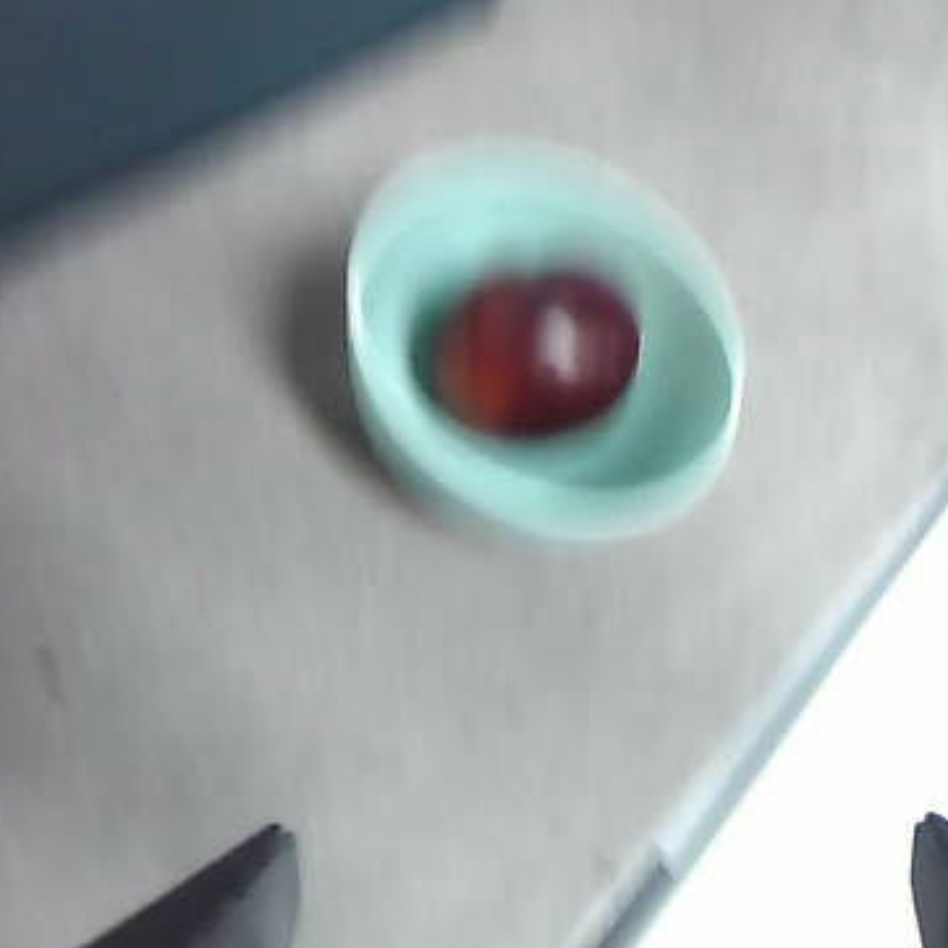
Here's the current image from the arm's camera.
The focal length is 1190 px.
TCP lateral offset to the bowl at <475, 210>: Left 1.7 inches
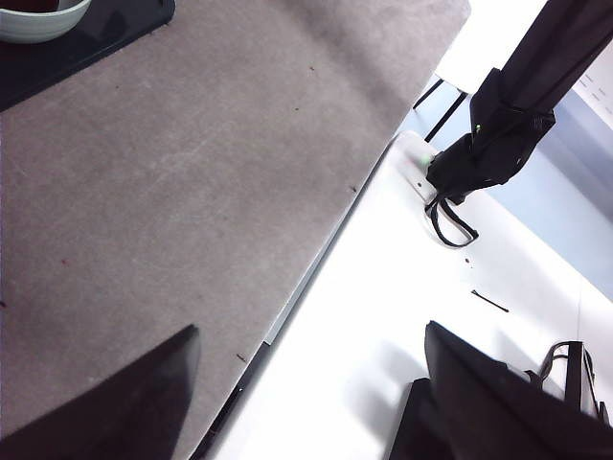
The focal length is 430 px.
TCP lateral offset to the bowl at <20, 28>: Left 8.0 inches
